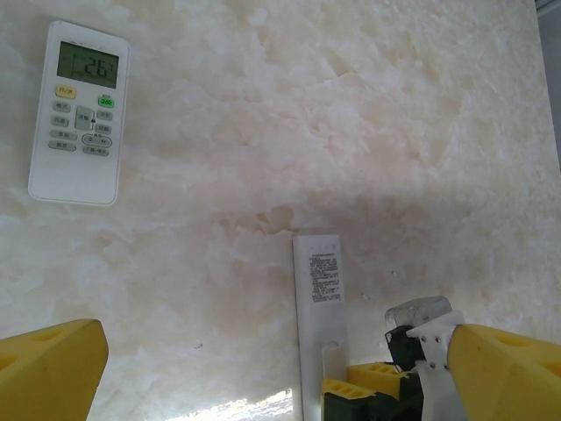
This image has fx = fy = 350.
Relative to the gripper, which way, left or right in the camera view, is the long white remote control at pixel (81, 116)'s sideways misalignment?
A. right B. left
B. left
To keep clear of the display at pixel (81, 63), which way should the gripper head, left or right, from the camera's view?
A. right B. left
A. right
